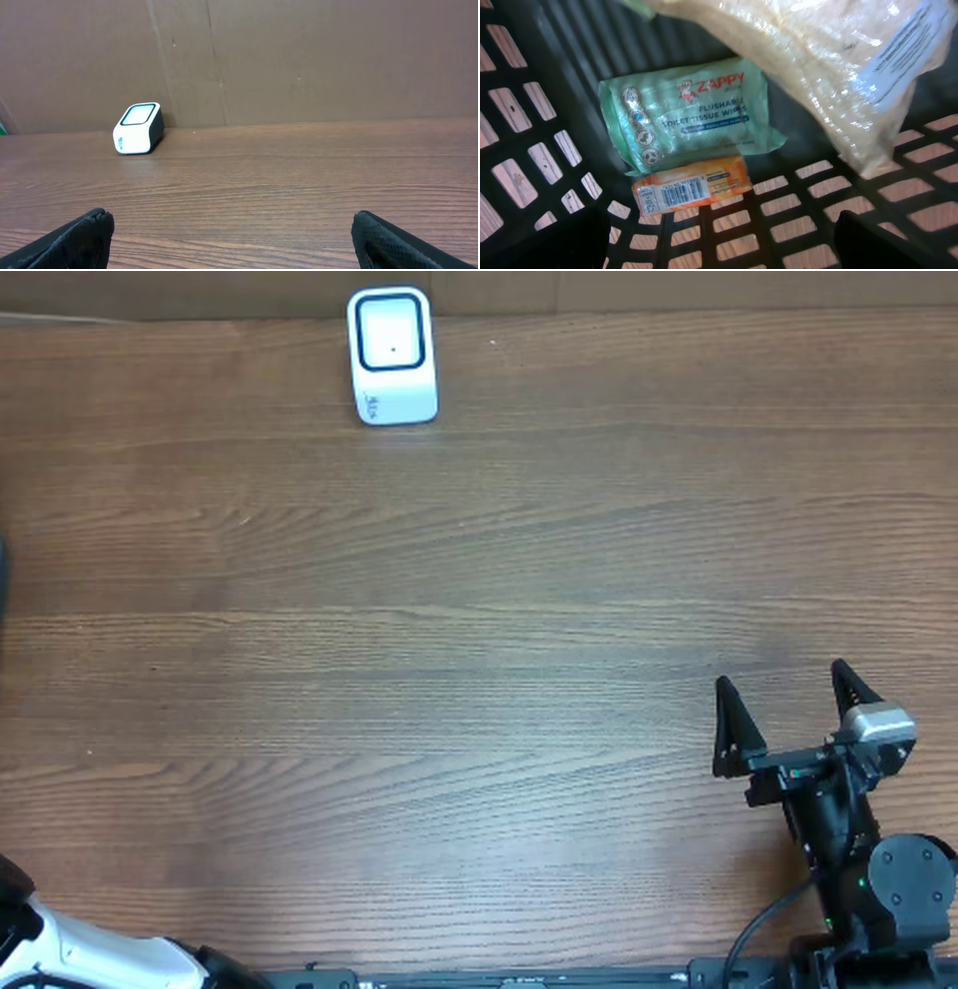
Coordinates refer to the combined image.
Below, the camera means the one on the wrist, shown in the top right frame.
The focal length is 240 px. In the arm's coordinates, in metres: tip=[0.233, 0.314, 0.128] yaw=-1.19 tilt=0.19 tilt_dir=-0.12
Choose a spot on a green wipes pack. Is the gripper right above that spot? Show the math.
Green wipes pack: at (690, 112)
Going straight down, the gripper lands at: (708, 147)
Offset right in the picture ≈ -0.012 m
Offset up in the picture ≈ 0.025 m
Picture right, in the arm's axes = (cos(yaw), sin(yaw)) = (cos(-1.19), sin(-1.19)) = (0.372, -0.928)
Picture up, in the arm's axes = (-sin(yaw), cos(yaw)) = (0.928, 0.372)
Move = offset right × picture right + offset up × picture up = -0.012 × (0.372, -0.928) + 0.025 × (0.928, 0.372) = (0.019, 0.020) m
Target = tip + move = (0.233, 0.314) + (0.019, 0.020) = (0.252, 0.334) m
Length of the move = √(0.019² + 0.020²) = 0.028 m
Lined up (within 0.02 m)? 0.028 ≥ 0.02, so no
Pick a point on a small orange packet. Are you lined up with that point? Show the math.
Small orange packet: at (690, 187)
Going straight down, the gripper lands at: (708, 147)
Offset right in the picture ≈ -0.012 m
Offset up in the picture ≈ -0.018 m
Picture right, in the arm's axes = (cos(yaw), sin(yaw)) = (cos(-1.19), sin(-1.19)) = (0.372, -0.928)
Picture up, in the arm's axes = (-sin(yaw), cos(yaw)) = (0.928, 0.372)
Move = offset right × picture right + offset up × picture up = -0.012 × (0.372, -0.928) + (-0.018) × (0.928, 0.372) = (-0.021, 0.004) m
Target = tip + move = (0.233, 0.314) + (-0.021, 0.004) = (0.212, 0.318) m
Length of the move = √((-0.021)² + 0.004²) = 0.021 m
Lined up (within 0.02 m)? 0.021 ≥ 0.02, so no
